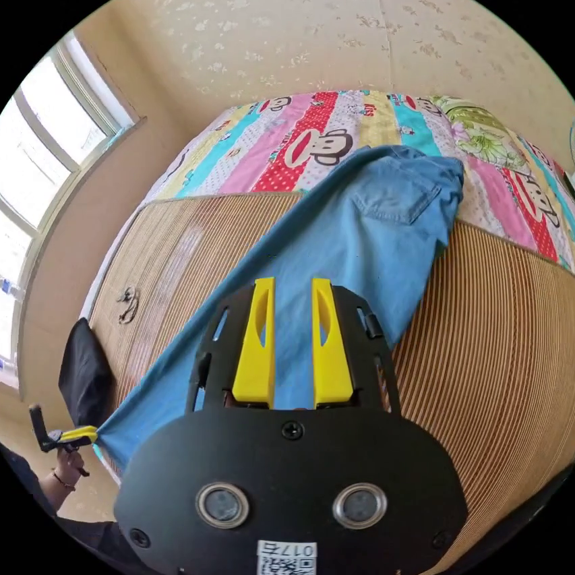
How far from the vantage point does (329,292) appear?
10.5 cm

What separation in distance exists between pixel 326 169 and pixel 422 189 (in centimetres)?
20.4

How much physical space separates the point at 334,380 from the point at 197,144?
1.05m

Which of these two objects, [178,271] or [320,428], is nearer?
[320,428]

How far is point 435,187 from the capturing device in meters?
0.24

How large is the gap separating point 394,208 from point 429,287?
13.6 centimetres

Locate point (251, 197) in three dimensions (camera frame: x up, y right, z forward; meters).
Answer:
(0.200, -0.082, 0.388)

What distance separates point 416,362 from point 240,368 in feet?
0.75

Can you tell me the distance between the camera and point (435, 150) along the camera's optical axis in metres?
0.32

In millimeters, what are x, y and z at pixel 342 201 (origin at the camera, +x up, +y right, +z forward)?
(148, 94, 298)

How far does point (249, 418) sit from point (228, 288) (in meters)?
0.26

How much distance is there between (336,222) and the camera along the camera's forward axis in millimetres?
287

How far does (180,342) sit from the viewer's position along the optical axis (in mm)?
280

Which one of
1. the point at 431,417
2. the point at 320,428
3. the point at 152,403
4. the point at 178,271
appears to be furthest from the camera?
the point at 178,271

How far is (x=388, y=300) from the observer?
0.22 meters

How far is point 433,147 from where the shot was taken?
32.6cm

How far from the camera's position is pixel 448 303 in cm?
20.4

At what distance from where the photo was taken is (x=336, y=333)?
0.08 m

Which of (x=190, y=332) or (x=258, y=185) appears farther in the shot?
(x=258, y=185)

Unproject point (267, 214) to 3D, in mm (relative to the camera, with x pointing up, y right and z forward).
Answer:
(143, -39, 353)

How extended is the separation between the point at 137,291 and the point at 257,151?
52.4 cm

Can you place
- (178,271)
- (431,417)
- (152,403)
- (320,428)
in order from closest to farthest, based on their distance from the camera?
(320,428) < (431,417) < (152,403) < (178,271)

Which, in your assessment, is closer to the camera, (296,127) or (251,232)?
(251,232)
